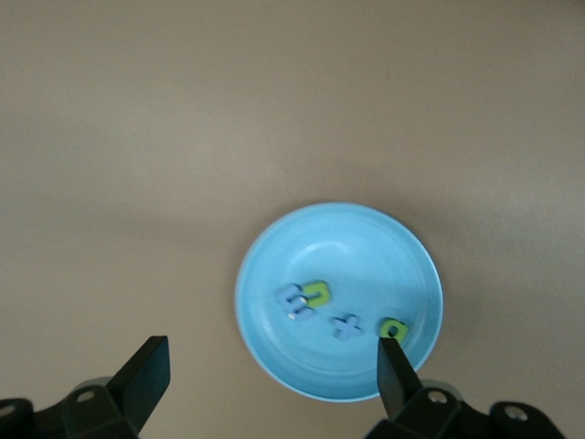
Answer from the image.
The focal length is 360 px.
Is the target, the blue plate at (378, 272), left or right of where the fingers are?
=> Right
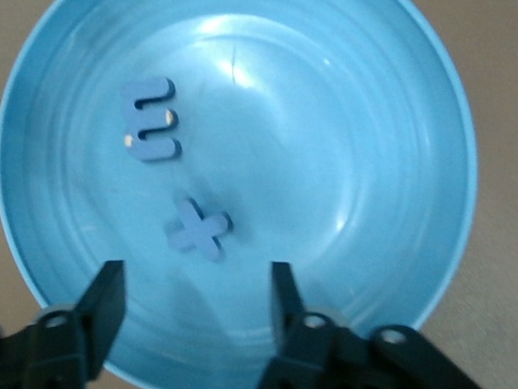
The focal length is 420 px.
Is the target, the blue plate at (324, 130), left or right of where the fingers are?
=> Right
